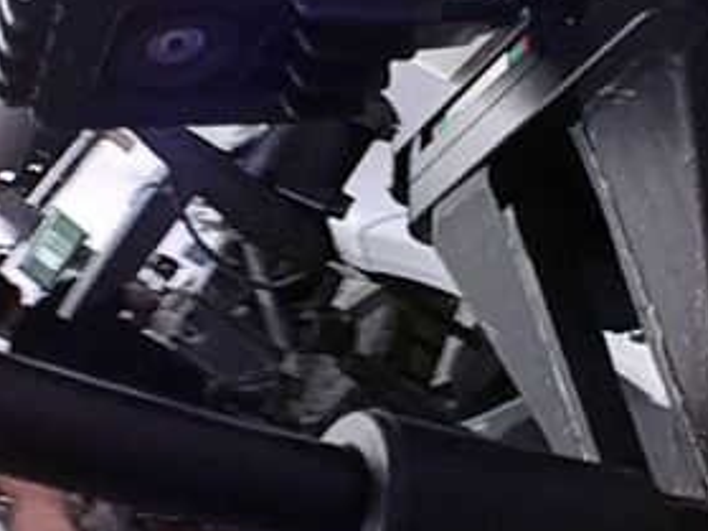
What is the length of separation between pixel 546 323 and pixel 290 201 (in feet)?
1.00

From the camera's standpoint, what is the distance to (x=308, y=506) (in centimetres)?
7.7

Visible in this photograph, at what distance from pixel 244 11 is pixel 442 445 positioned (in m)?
0.05

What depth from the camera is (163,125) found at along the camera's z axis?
0.12 meters

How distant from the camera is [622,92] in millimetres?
109

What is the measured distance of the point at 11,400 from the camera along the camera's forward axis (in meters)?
0.07

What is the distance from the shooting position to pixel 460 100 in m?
0.15

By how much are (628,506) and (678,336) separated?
0.02 m

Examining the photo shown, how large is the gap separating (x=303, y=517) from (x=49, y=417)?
25 mm

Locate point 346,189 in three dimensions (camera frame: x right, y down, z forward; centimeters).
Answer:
(-0.4, -3.7, 42.1)

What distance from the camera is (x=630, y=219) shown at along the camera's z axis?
4.27 inches

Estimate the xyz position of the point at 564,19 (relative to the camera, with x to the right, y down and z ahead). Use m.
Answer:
(0.032, -0.038, 0.128)

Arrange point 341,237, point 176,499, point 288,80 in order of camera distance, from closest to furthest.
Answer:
1. point 176,499
2. point 288,80
3. point 341,237

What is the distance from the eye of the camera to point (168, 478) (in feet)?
0.24

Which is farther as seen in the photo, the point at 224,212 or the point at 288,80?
the point at 224,212

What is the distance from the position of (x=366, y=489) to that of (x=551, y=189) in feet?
0.23

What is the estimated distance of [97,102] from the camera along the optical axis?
0.10 m

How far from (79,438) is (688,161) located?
0.08 metres

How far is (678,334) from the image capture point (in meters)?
0.10

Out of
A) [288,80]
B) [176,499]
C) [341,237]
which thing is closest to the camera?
[176,499]

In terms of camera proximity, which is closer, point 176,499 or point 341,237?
point 176,499

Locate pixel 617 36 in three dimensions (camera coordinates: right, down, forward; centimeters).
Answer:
(3.5, -3.1, 11.1)

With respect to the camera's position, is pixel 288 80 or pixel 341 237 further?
pixel 341 237
